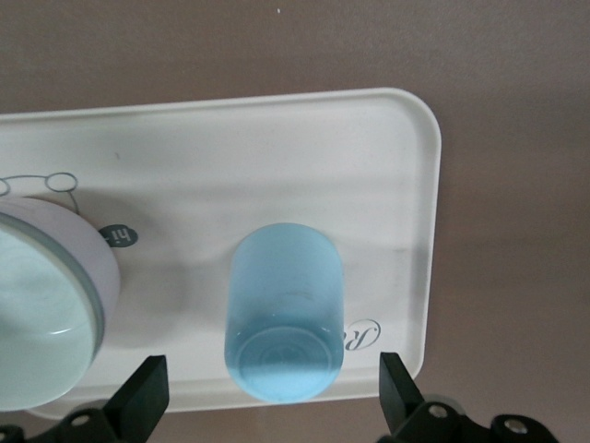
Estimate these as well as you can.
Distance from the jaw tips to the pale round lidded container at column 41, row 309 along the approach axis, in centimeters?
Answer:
6.3 centimeters from the fingertips.
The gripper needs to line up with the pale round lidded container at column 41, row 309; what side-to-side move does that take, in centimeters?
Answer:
15.4 centimeters left to line up with the pale round lidded container at column 41, row 309.
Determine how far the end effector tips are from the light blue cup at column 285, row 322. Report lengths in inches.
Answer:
roughly 0.8 inches
